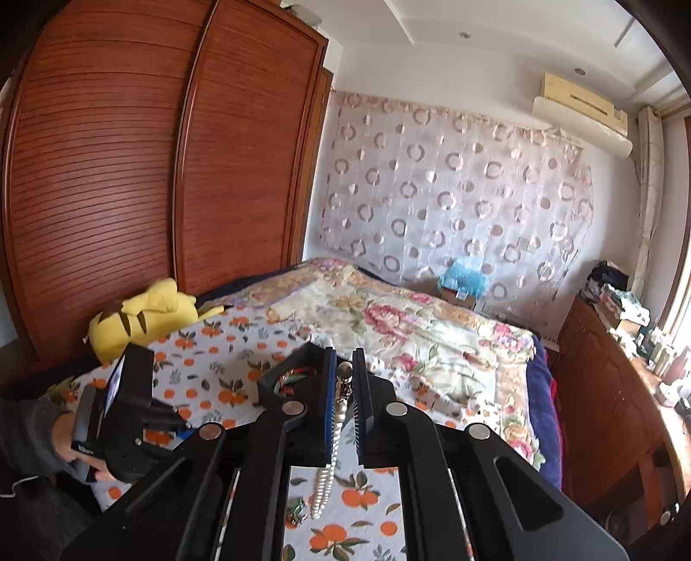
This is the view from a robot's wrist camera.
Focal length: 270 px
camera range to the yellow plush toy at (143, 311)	24.6 inches.
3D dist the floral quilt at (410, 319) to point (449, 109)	66.1 inches.
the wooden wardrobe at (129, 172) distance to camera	23.9 inches.
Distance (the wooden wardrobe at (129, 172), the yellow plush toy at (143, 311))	18.8 inches.
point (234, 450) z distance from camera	2.5 inches.
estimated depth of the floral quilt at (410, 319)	50.8 inches.
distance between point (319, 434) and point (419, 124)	89.4 inches.
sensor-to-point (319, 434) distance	2.8 inches.
